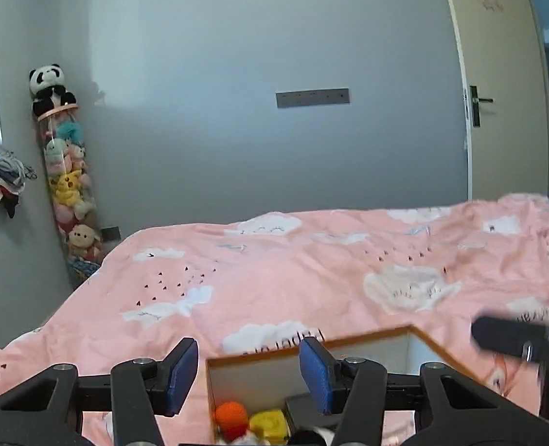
As for pixel x=523, y=45 and pixel x=69, y=353, the farther away is pixel x=523, y=45.
The camera is separated from the pink cloud-print bedspread seen at x=295, y=275 by 0.70 m.
Looking through the camera, pixel x=162, y=369 is about 0.10 m away.
As the crow flies, the pink cloud-print bedspread seen at x=295, y=275 to pixel x=235, y=47 is 1.73 m.
